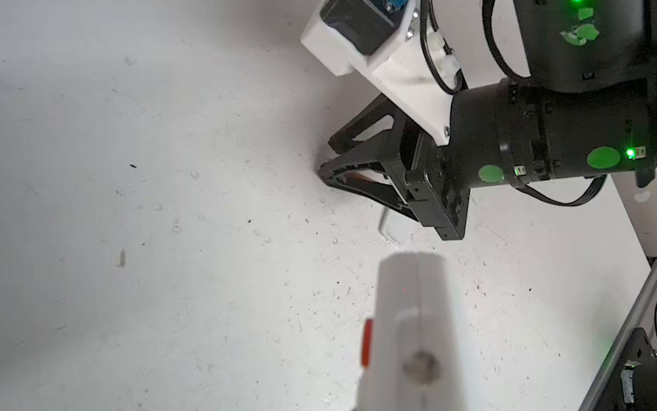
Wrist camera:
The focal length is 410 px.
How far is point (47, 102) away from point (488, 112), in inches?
About 8.8 inches.

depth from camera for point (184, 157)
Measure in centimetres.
26.2 centimetres, roughly.

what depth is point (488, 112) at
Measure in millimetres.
Somewhere near 211 millimetres.

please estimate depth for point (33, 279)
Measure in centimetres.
That's 21.4 centimetres.

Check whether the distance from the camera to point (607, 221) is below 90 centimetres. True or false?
True.

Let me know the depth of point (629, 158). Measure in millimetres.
Depth: 178 millimetres.

